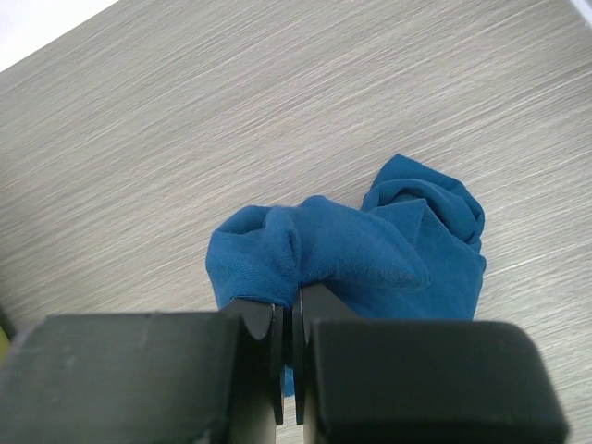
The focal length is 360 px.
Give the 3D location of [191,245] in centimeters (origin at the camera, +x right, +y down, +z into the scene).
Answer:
(-11.8, 2.7, 40.5)

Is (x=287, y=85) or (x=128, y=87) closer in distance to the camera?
(x=287, y=85)

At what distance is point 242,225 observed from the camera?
0.456ft

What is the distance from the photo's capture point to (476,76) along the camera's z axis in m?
0.356

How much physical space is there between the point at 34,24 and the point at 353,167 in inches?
21.32

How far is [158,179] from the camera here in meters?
0.438

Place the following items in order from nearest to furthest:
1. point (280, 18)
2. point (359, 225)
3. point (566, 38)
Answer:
point (359, 225) < point (566, 38) < point (280, 18)

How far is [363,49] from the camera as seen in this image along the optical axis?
399 millimetres

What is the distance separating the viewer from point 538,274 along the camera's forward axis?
302 millimetres

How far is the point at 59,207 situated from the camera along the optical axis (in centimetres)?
47.5

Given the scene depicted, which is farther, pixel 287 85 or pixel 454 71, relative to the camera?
pixel 287 85

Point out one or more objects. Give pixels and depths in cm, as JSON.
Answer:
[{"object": "crumpled blue t-shirt", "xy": [370, 251], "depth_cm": 13.2}]

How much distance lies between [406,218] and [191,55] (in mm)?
386

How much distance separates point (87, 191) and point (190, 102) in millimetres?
178

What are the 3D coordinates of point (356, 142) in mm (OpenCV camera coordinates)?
(61, -82, 376)

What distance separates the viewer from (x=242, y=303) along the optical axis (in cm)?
9.3

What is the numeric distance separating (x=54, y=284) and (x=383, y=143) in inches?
16.92

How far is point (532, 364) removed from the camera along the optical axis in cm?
3.2
